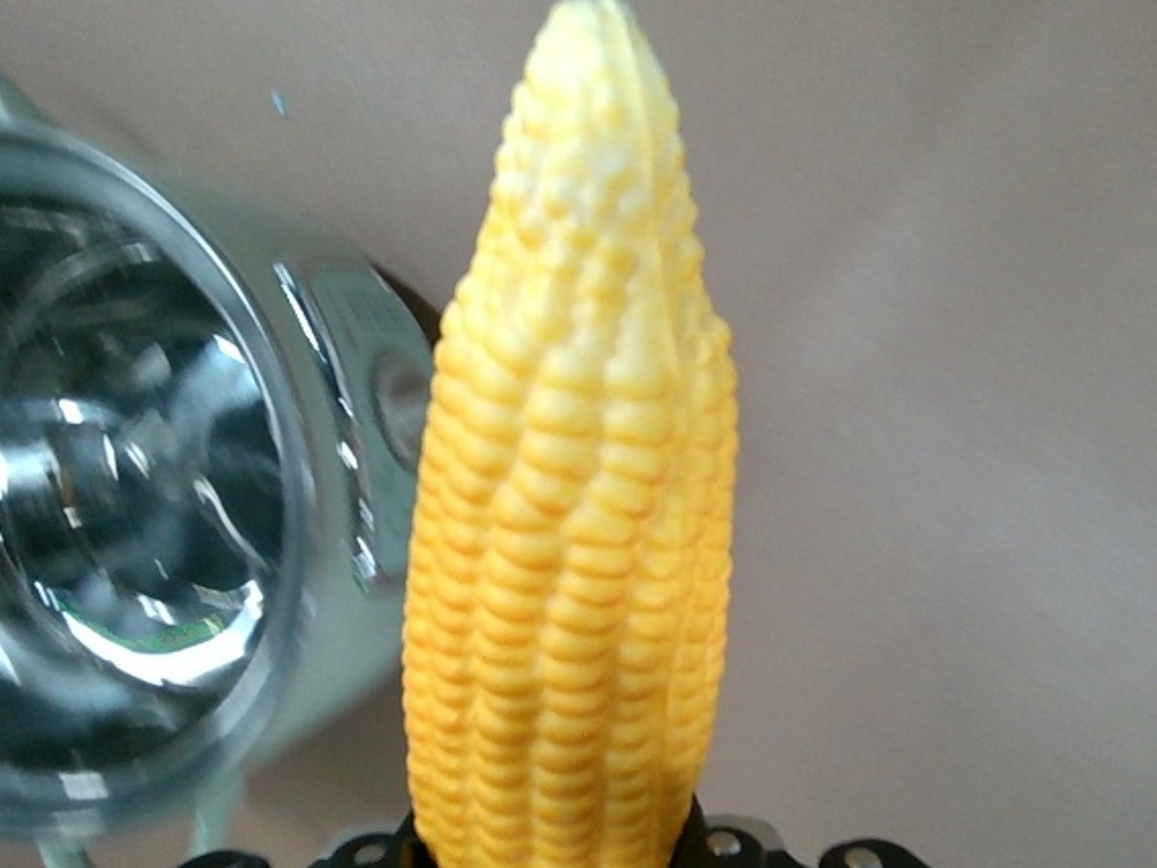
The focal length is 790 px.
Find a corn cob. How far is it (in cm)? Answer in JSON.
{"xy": [569, 555], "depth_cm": 9.3}
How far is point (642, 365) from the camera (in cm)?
8.8
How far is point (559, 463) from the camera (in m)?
0.09
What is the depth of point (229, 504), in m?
0.35
